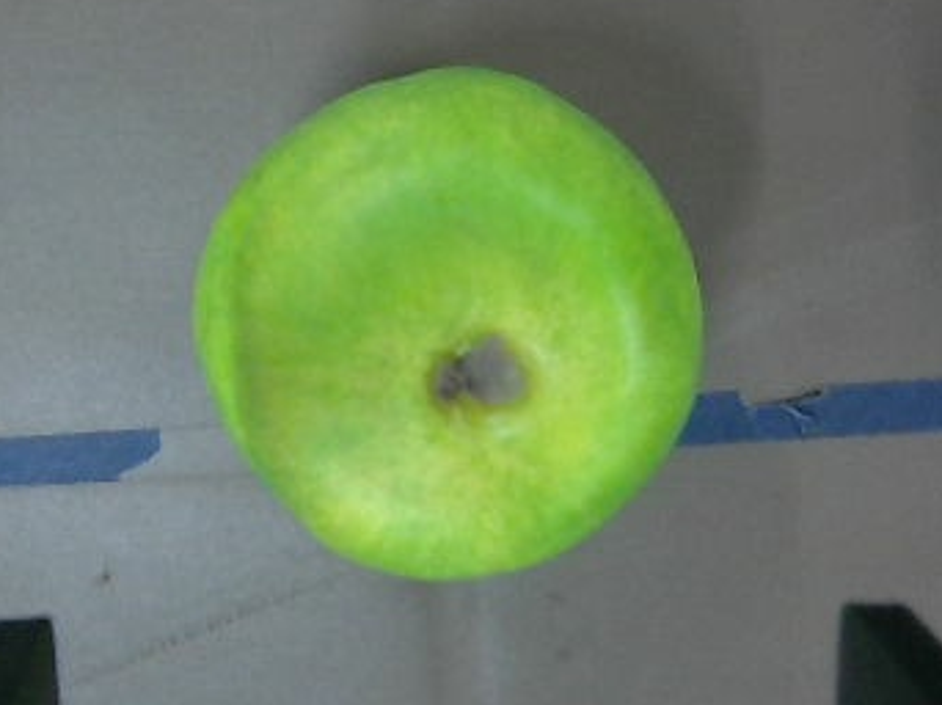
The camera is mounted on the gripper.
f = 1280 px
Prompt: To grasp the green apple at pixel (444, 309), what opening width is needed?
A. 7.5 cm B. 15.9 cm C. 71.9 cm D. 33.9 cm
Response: A.

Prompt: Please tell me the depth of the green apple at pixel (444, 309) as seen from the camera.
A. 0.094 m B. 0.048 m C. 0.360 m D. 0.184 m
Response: D.

